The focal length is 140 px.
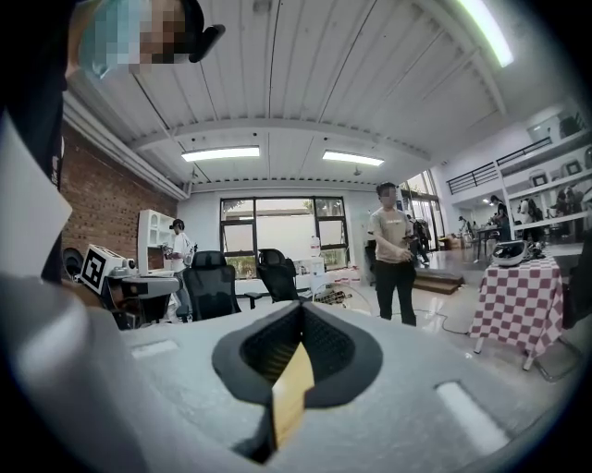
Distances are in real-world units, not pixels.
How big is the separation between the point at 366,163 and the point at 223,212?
12.588 feet

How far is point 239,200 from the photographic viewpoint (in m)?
3.879

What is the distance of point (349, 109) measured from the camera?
5.236ft

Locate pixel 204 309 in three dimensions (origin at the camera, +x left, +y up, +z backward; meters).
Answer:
(0.918, -0.747, -1.134)

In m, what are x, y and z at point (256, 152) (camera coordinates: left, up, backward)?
(0.655, 1.287, -1.997)

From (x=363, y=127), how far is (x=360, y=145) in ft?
1.579

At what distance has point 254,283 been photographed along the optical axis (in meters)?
3.487

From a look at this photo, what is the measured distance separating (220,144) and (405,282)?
343.3 cm

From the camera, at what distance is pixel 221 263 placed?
55.82 inches

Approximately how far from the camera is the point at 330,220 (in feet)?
14.367

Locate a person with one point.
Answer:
(391, 251)

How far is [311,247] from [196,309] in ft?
8.934

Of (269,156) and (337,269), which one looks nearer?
(269,156)

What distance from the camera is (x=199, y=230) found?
341.0cm

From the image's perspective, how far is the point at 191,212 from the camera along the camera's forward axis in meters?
3.392

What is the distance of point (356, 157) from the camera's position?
2229 millimetres

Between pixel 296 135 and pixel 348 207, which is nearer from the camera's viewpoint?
pixel 296 135

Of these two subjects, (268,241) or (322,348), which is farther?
(268,241)
